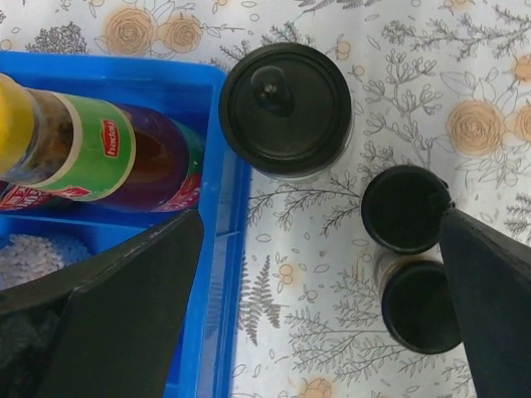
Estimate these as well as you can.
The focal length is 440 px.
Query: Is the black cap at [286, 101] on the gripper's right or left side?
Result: To reach the black cap at [286, 101], the hand has to go left.
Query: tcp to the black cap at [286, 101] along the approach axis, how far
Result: Along where the gripper points, the separation between its tips and the black cap at [286, 101] is 4.3 centimetres.
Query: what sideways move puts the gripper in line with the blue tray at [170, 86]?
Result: I need to move sideways to line up with the blue tray, and the move is 8.1 centimetres left.
